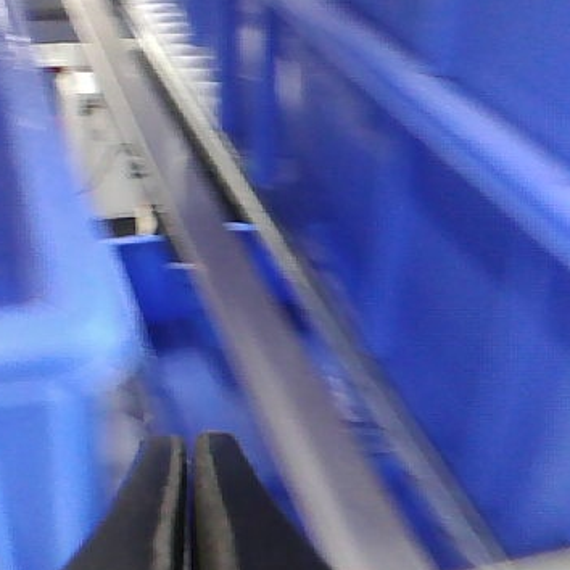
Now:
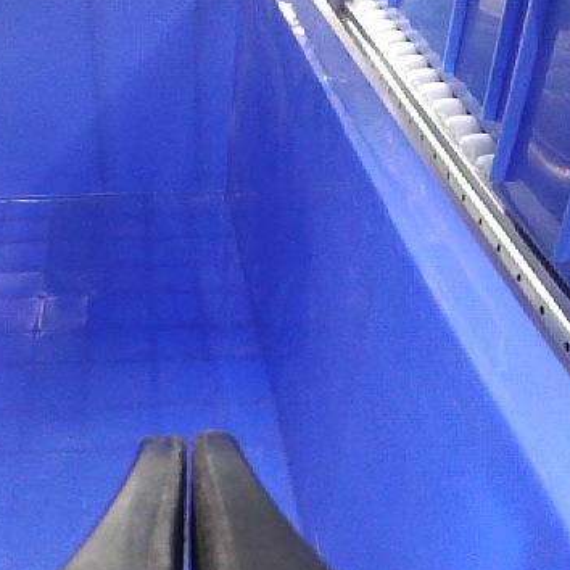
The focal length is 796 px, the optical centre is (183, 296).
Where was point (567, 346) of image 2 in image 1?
[267, 249]
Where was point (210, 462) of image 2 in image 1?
on the gripper
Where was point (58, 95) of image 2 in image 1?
out of view
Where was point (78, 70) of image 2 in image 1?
out of view
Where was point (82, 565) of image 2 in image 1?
on the gripper
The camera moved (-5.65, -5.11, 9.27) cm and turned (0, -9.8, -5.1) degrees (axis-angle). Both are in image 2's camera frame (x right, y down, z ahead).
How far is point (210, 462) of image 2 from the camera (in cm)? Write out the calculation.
Match in image 1: it moves with the camera, so can't triangulate
Depth by eye: about 10.5 cm
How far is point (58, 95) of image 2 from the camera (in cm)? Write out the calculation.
Match in image 1: out of view, so can't triangulate
Depth by eye: about 52.2 cm
